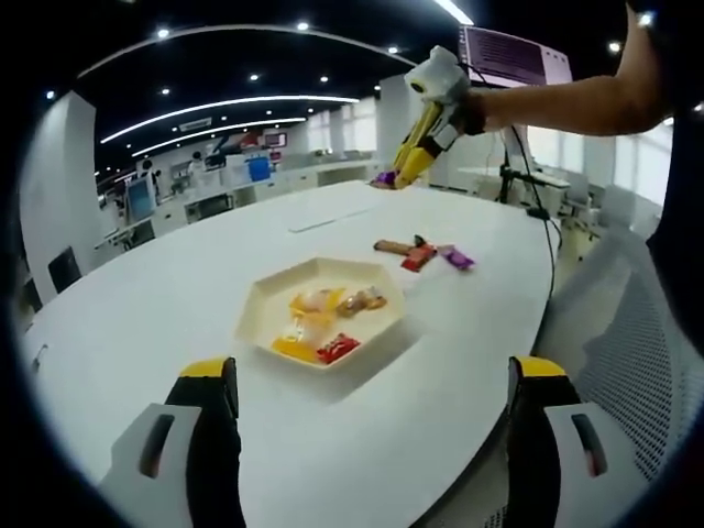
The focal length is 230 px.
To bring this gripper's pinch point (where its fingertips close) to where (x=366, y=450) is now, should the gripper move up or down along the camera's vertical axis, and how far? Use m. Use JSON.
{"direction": "down", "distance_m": 0.103}

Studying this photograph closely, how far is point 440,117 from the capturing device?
266 mm

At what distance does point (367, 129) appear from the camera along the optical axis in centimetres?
517.9

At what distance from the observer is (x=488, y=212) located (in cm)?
72.9

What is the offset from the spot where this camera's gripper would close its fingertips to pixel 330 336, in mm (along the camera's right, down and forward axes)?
(-39, 34, 132)

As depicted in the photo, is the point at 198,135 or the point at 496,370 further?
the point at 198,135

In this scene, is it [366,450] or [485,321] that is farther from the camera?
[485,321]

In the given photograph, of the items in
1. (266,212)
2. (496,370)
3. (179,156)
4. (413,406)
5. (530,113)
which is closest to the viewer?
(413,406)

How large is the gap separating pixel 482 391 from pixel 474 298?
16.2 cm

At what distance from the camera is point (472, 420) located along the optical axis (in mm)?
158

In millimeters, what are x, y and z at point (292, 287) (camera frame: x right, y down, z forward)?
(-118, 39, 353)

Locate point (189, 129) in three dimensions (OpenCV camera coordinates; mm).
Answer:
(-4567, -3438, 3909)

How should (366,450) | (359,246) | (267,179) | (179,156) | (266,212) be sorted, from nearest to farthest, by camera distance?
(366,450) < (359,246) < (266,212) < (267,179) < (179,156)

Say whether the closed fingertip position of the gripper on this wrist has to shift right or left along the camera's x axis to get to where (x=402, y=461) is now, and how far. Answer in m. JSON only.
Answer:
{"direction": "right", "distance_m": 0.030}

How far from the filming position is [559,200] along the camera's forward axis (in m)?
1.386

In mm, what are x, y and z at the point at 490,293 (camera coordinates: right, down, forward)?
(194, 48, 329)

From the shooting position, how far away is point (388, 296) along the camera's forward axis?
311 mm

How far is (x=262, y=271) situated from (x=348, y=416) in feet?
1.090

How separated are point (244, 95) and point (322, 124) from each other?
2541 millimetres

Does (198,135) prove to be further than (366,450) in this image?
Yes

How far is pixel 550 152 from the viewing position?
290.1 cm

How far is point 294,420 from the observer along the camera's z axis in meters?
0.168

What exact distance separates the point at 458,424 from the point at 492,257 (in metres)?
0.362

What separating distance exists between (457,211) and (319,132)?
6.356 metres

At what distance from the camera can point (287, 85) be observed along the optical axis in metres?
3.903

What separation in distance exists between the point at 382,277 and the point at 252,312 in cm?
19.0

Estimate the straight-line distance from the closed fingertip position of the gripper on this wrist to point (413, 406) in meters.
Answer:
0.110
